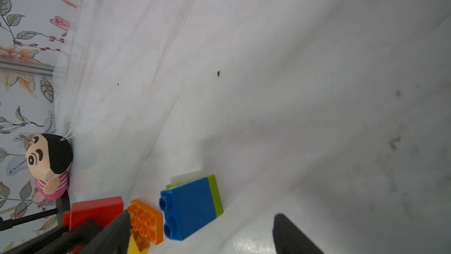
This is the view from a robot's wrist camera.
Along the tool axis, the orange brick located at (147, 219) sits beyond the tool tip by 0.080 m.
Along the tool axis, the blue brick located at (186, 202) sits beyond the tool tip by 0.025 m.
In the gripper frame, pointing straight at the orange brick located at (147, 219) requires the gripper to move down.
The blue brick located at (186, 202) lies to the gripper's left.
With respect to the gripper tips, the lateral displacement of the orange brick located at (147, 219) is 0.067 m to the left.
